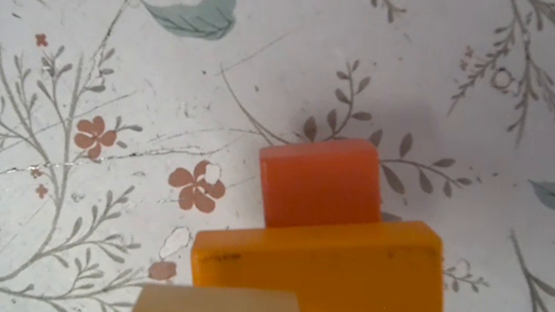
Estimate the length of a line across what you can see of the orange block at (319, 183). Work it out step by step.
Physical size ≈ 2.9 cm
Endpoints: (261, 188), (379, 179)
Apparent size = √((379 - 261)² + (188 - 179)²) = 118 px
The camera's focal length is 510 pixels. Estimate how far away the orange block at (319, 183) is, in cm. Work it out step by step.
Depth = focal length · physical size / apparent size = 510 · 2.9 / 118 = 12.5 cm
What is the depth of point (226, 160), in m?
0.16
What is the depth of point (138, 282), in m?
0.17
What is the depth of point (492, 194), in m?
0.15
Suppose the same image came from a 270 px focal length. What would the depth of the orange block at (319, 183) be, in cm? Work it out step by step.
Depth = focal length · physical size / apparent size = 270 · 2.9 / 118 = 6.6 cm
